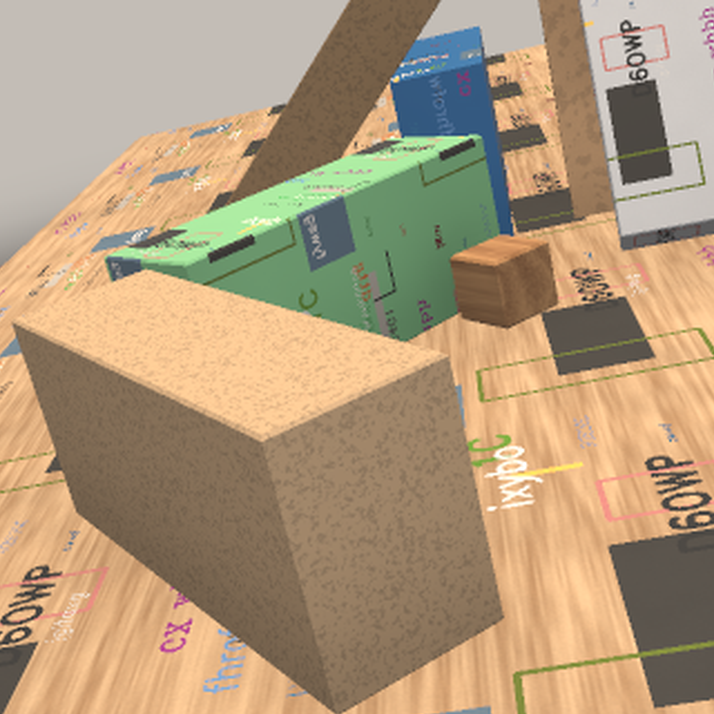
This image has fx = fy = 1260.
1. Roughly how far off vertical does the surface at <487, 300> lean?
about 0 deg
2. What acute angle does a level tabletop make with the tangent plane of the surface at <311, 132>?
about 90 deg
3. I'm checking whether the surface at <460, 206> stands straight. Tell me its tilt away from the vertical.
about 0 deg
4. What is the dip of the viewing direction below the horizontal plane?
about 19 deg
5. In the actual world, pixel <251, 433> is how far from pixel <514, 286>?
about 21.4 centimetres
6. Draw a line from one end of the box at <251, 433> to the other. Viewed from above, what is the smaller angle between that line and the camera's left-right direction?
about 57 deg
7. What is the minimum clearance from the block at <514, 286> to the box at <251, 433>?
about 11.3 centimetres
